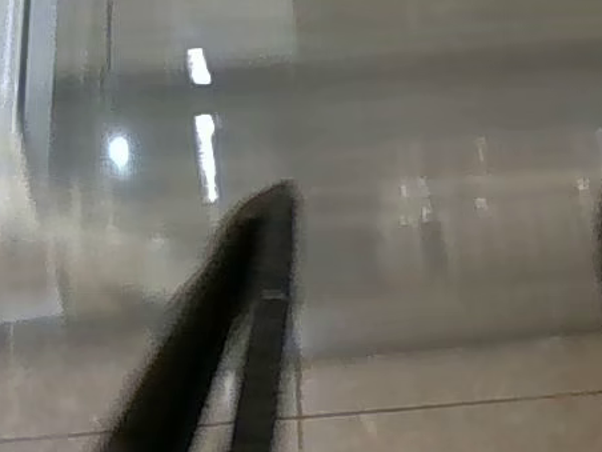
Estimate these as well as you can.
Query: Depth to the spot at 450,432, please. I need it in inches. Tell me briefly.
Result: The camera is 46.6 in from the spot at 450,432.
Query: Camera distance of the spot at 541,386 (inches)? Tell me briefly.
Result: Close to 47.1 in.
Query: Please report the distance between the lens and the spot at 8,423. I need it in inches. Tell me briefly.
Result: Depth: 48.8 in.
Query: Need depth of the spot at 461,424 from the camera. I need it in inches. Tell me briefly.
Result: The camera is 46.7 in from the spot at 461,424.
Query: camera to the spot at 365,447 distance pls
I need it in inches. Tell me briefly.
Result: About 46.9 in.
Query: Work out how far the spot at 461,424 is from the spot at 553,436. I need it in inches. Tell me briefly.
Result: Somewhere around 5.1 in.
Query: What's the depth of the spot at 553,436 in this frame (inches)? Tell me briefly.
Result: Estimated at 46.1 in.
